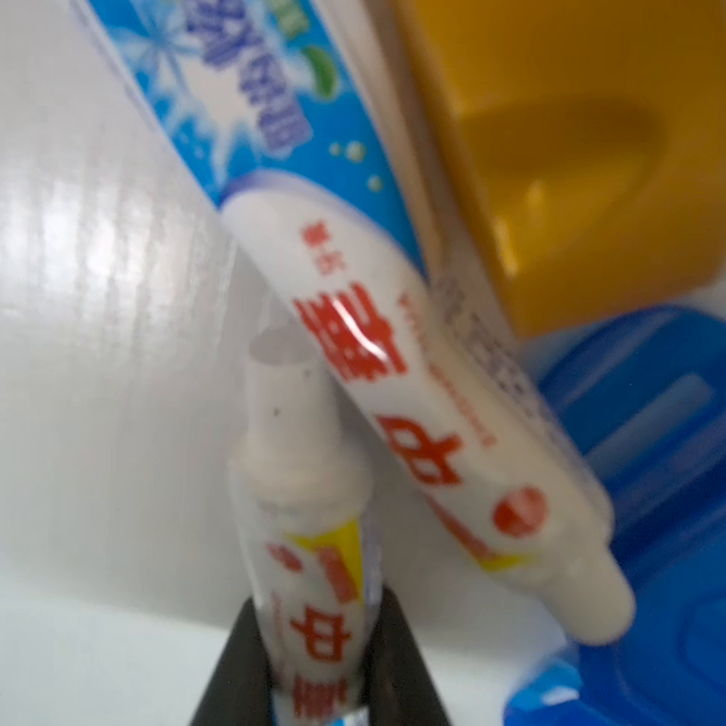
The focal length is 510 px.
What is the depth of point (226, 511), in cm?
8.8
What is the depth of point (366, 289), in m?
0.053
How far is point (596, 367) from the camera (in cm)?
7.1
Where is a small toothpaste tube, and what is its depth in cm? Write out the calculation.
Location: (315, 594)
Endpoints: (241, 546), (371, 521)
Span in the image = √((371 - 241)² + (546 - 521)²) = 132 px
True span ≈ 1.8 cm
Distance from the camera = focal length × true span / span in the image = 510 × 1.8 / 132 = 7.0 cm
